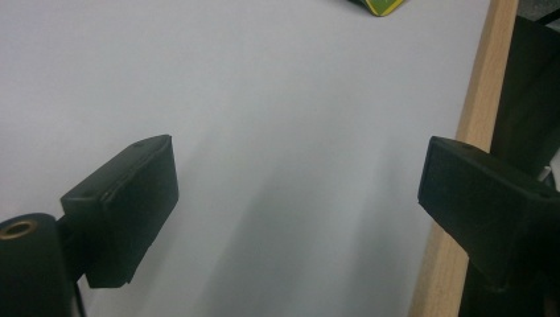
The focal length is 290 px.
In this image, which is closer: point column 185, row 190 or point column 351, row 65? Reply in plain English. -> I'd say point column 185, row 190.
Next, the distance between point column 332, row 157 and point column 345, row 188. Reply in plain English. -> I'd say 1.6 cm.
Which would the camera see as farther away: point column 78, row 66 or point column 345, row 188? Reply in plain English. -> Point column 78, row 66 is the more distant one.
Do you think point column 198, row 214 or point column 57, row 167 is closer to the camera? Reply in plain English. -> Point column 198, row 214 is closer.
